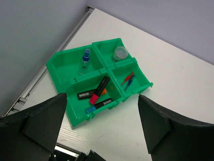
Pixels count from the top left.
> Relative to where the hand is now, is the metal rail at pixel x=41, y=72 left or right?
left
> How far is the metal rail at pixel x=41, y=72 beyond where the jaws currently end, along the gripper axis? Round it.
~0.25m
